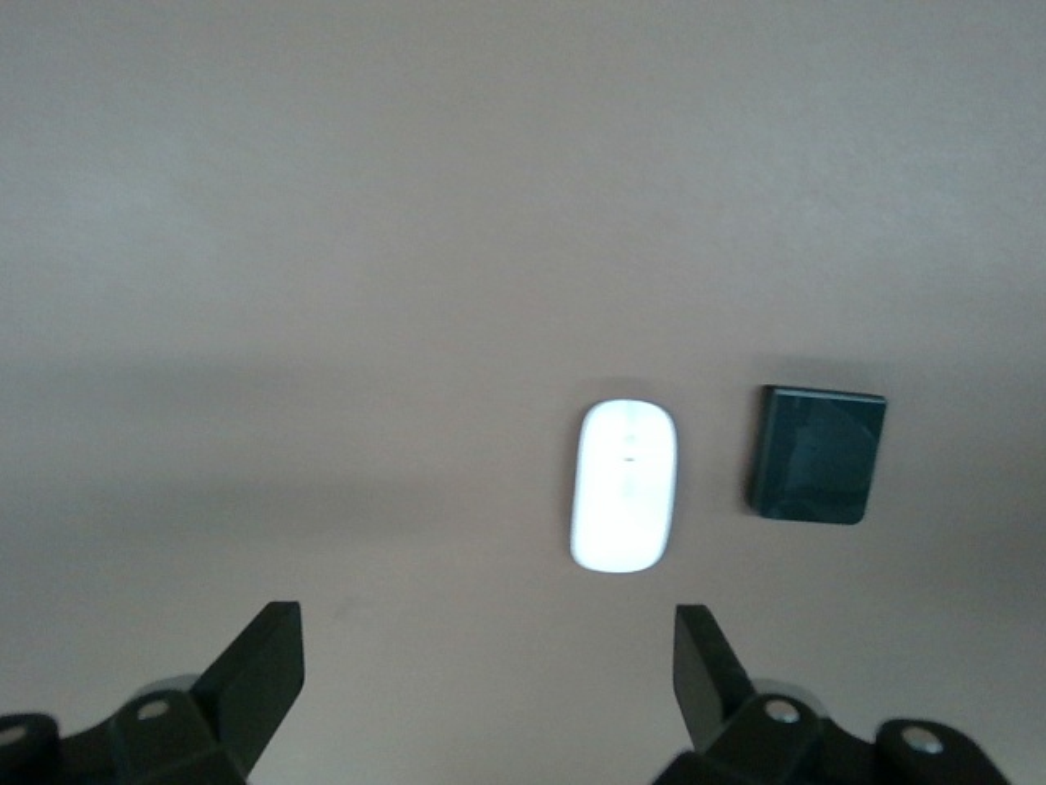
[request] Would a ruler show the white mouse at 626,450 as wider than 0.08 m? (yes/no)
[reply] No
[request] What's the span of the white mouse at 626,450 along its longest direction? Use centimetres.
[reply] 11.0 cm
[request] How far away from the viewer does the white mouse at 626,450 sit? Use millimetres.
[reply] 382 mm
